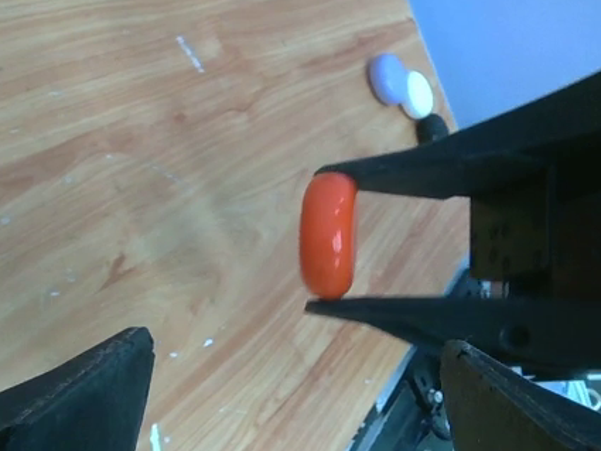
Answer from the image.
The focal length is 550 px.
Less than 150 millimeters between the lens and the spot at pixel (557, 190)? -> no
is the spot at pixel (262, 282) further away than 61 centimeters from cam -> no
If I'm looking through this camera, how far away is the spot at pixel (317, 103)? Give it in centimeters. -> 46.9
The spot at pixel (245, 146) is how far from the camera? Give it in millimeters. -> 389
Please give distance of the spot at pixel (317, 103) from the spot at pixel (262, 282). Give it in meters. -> 0.174
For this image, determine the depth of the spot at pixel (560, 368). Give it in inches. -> 6.9
